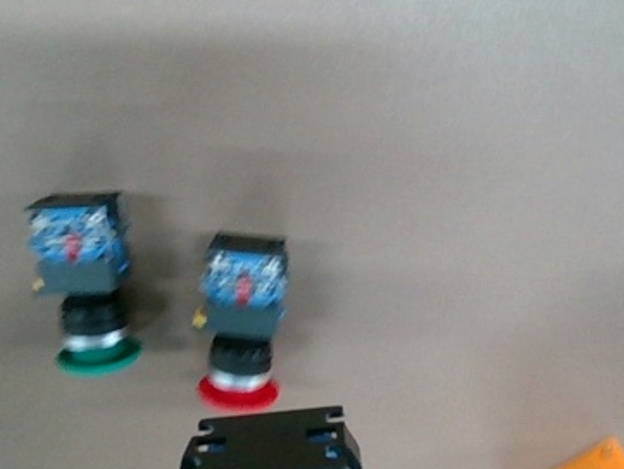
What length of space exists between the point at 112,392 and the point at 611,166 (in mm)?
262

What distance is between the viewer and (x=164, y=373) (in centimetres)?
33.3

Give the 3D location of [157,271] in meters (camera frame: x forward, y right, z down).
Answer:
(0.318, -0.073, 0.018)

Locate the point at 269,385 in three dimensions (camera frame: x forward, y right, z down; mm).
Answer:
(315, -20, 73)

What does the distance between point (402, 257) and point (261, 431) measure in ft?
0.593

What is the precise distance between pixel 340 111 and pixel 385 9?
0.044m

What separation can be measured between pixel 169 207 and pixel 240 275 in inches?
1.91

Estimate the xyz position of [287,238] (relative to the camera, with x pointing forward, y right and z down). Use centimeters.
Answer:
(31.0, -1.1, 0.3)

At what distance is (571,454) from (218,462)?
27.4 cm

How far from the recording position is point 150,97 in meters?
0.292

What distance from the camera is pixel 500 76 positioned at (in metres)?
0.284

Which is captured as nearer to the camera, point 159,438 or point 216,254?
point 216,254

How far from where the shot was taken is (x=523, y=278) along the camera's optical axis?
311 millimetres

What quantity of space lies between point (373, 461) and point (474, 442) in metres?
0.055

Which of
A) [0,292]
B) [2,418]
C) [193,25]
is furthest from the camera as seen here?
[2,418]

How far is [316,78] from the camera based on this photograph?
0.943ft

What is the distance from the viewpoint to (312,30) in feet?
0.923

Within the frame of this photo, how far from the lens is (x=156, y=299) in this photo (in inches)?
12.68

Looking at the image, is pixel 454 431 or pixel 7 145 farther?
pixel 454 431

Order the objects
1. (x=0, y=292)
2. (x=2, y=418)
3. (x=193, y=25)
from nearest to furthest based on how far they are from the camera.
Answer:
(x=193, y=25)
(x=0, y=292)
(x=2, y=418)

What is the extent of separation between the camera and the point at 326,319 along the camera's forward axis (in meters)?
0.321

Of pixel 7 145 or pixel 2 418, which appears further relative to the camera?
pixel 2 418

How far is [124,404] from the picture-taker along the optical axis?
1.113 feet
